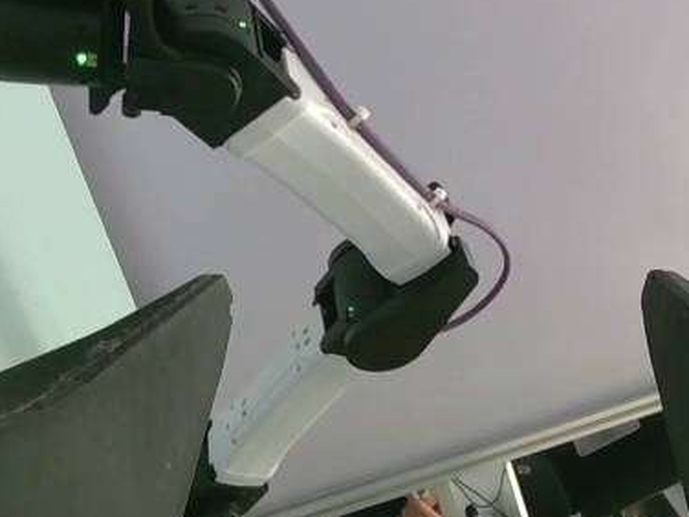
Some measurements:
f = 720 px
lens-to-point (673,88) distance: 925 mm
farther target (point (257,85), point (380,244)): Point (380,244)
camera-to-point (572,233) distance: 986 mm
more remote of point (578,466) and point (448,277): Point (578,466)
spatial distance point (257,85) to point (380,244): 148 mm
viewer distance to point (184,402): 129 mm
